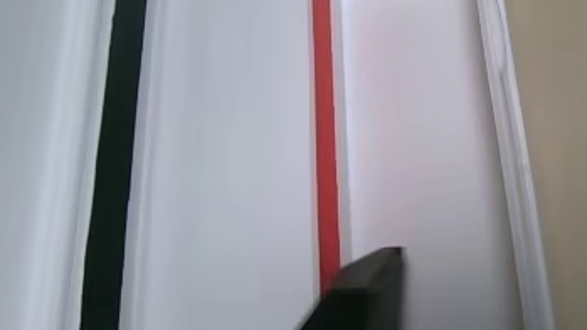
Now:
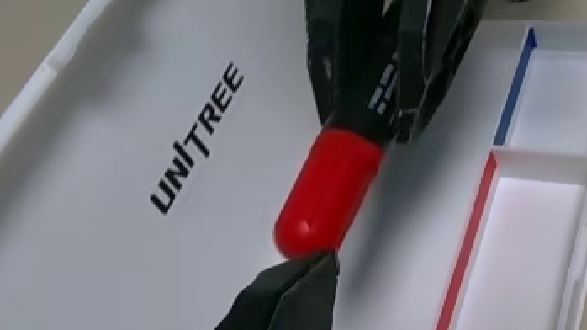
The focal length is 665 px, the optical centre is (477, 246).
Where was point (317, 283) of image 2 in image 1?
on the gripper
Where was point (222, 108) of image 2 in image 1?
out of view
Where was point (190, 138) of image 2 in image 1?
out of view
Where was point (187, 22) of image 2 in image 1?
out of view
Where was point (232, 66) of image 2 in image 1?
out of view
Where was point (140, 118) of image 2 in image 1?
out of view
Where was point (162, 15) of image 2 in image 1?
out of view
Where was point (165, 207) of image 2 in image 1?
out of view
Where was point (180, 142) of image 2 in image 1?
out of view
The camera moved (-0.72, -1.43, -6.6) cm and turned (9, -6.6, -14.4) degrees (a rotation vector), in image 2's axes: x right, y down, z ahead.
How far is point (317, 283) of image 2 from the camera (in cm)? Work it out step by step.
In image 1: it moves with the camera, so can't triangulate
Depth ~ 11.4 cm
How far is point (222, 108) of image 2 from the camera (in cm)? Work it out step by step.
In image 1: out of view, so can't triangulate
Depth ~ 20.0 cm
